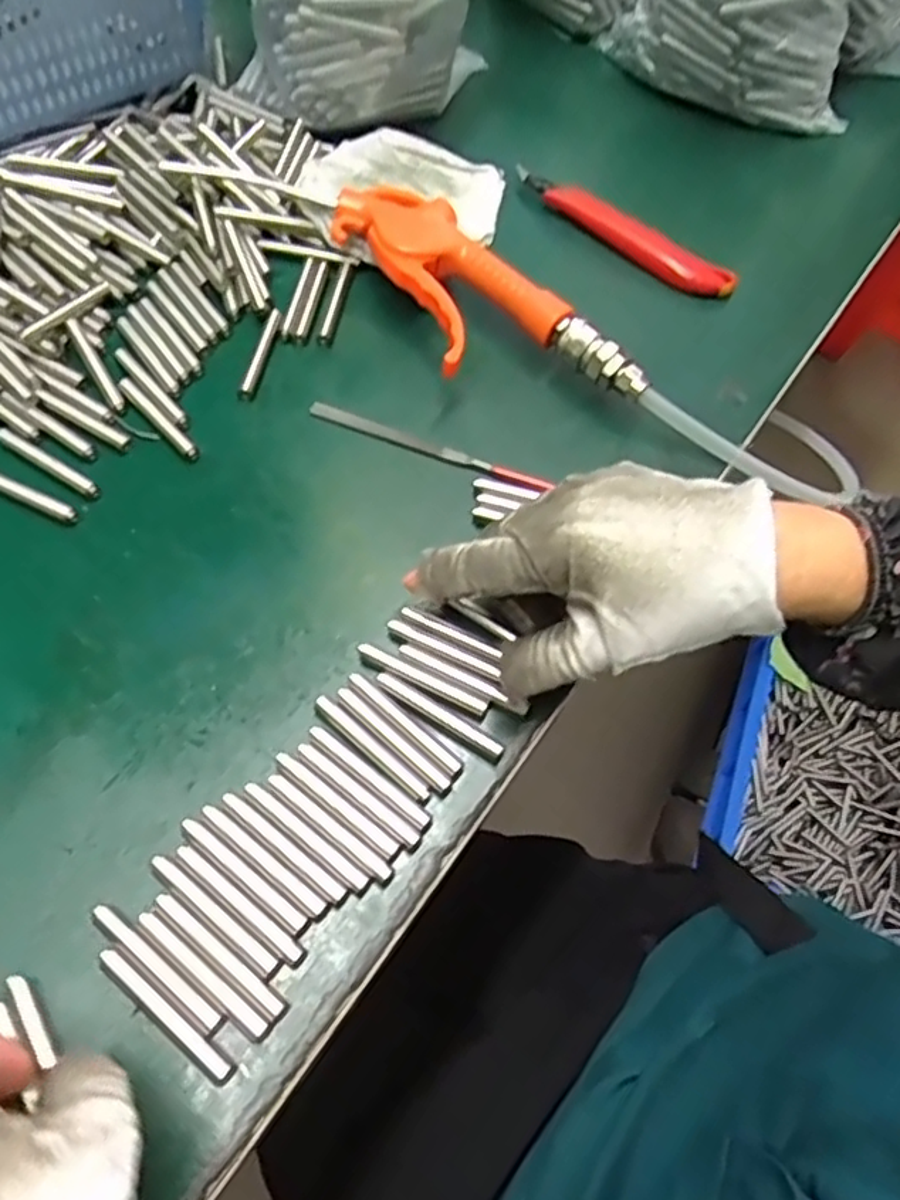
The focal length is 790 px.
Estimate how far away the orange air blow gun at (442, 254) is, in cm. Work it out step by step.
Edge pixels: (380, 187), (634, 399)
Actual size across the line of sight ≈ 16.9 cm
Size in pixels = sqrt((634 - 380)^2 + (399 - 187)^2) = 331 px
Depth = focal length * actual size / size in pixels = 790 * 16.9 / 331 = 40.3 cm
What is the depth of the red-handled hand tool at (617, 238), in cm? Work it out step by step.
Edge pixels: (519, 177), (731, 295)
Actual size across the line of sight ≈ 14.0 cm
Size in pixels = sqrt((731 - 519)^2 + (295 - 177)^2) = 243 px
Depth = focal length * actual size / size in pixels = 790 * 14.0 / 243 = 45.5 cm
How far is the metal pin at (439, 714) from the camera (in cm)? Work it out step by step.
Edge pixels: (376, 677), (501, 756)
Actual size across the line of sight ≈ 5.9 cm
Size in pixels = sqrt((501 - 376)^2 + (756 - 677)^2) = 148 px
Depth = focal length * actual size / size in pixels = 790 * 5.9 / 148 = 31.5 cm
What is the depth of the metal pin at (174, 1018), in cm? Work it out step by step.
Edge pixels: (100, 953), (228, 1080)
Actual size across the line of sight ≈ 5.9 cm
Size in pixels = sqrt((228 - 100)^2 + (1080 - 953)^2) = 180 px
Depth = focal length * actual size / size in pixels = 790 * 5.9 / 180 = 25.9 cm
